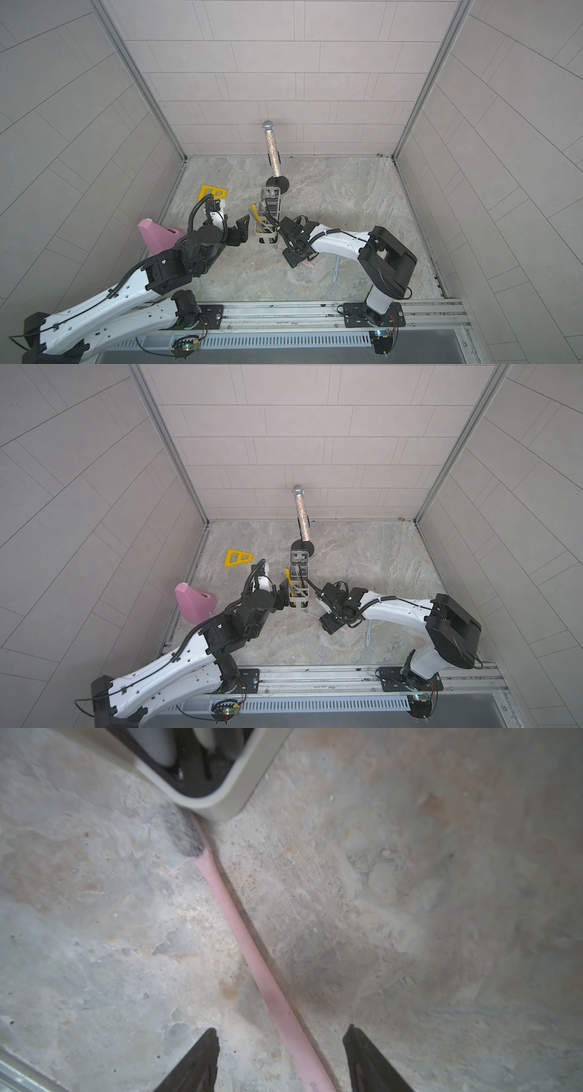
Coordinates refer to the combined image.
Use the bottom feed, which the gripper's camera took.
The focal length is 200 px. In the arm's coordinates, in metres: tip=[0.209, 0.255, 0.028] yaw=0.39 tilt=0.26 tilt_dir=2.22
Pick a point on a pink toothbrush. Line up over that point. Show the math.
Pink toothbrush: pixel (252, 955)
Spot straight below the gripper: (286, 1010)
Offset right in the picture ≈ -0.018 m
Offset up in the picture ≈ 0.030 m
Picture right, in the arm's axes = (cos(yaw), sin(yaw)) = (cos(0.39), sin(0.39)) = (0.925, 0.380)
Picture up, in the arm's axes = (-sin(yaw), cos(yaw)) = (-0.380, 0.925)
Move = offset right · picture right + offset up · picture up = -0.018 · (0.925, 0.380) + 0.030 · (-0.380, 0.925) = (-0.028, 0.021) m
Target = tip + move = (0.209, 0.255) + (-0.028, 0.021) = (0.181, 0.276) m
Length of the move = √((-0.028)² + 0.021²) = 0.035 m
Lined up before moving (within 0.02 m)? 0.035 ≥ 0.02, so no
